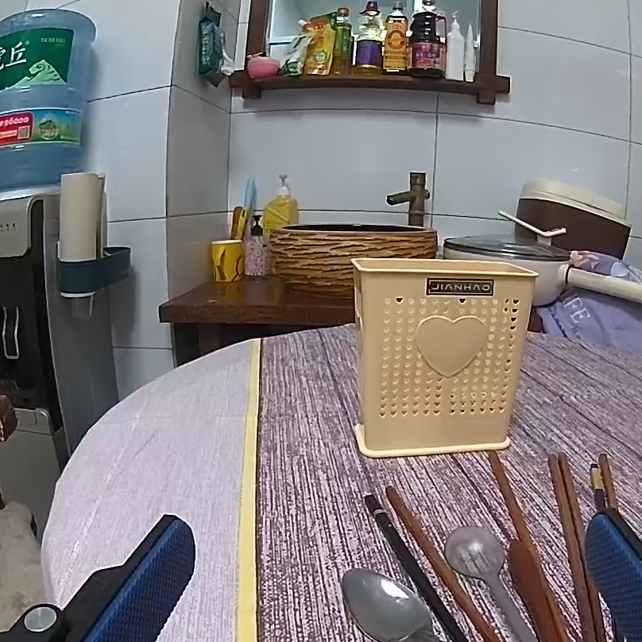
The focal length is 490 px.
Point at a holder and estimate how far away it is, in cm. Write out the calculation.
Pixel: (442, 358)
Edge pixels: (358, 357), (521, 356)
Size in pixels = √((521 - 358)² + (357 - 356)²) = 163 px
Real size ≈ 13.3 cm
Distance = focal length × real size / size in pixels = 490 × 13.3 / 163 = 40.0 cm
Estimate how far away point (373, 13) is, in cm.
105.3
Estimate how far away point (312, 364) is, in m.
0.592
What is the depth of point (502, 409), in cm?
40.7
